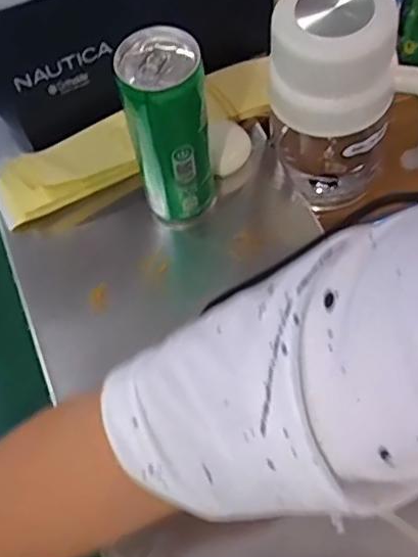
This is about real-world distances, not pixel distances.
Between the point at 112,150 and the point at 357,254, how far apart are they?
13.26 inches

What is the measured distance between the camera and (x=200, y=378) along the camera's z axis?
245mm

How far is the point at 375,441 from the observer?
0.222 metres

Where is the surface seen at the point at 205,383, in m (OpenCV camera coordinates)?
(-0.001, 0.042, 0.243)

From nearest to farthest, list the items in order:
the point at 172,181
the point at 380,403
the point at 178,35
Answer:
the point at 380,403
the point at 178,35
the point at 172,181

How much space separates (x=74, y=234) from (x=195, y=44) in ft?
0.680

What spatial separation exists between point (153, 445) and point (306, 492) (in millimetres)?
64

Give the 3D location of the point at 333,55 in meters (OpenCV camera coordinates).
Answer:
(0.083, -0.148, 0.416)

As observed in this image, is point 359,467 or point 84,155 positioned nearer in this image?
point 359,467

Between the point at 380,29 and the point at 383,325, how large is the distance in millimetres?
299

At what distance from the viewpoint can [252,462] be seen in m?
0.235

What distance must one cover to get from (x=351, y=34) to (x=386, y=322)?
27.2 cm

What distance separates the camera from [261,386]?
0.228 meters

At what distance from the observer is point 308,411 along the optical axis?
8.94 inches

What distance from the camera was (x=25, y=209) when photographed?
0.499 m

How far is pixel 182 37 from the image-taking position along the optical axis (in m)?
0.396

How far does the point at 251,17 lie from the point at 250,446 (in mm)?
445

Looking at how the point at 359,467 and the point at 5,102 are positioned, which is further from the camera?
the point at 5,102

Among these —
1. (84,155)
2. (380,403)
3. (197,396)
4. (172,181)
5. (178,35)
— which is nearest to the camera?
(380,403)

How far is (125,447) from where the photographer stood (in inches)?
9.99

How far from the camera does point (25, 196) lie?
1.623 ft

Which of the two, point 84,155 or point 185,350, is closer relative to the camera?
point 185,350

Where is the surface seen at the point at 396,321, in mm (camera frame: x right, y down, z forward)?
(63, 14, 205)
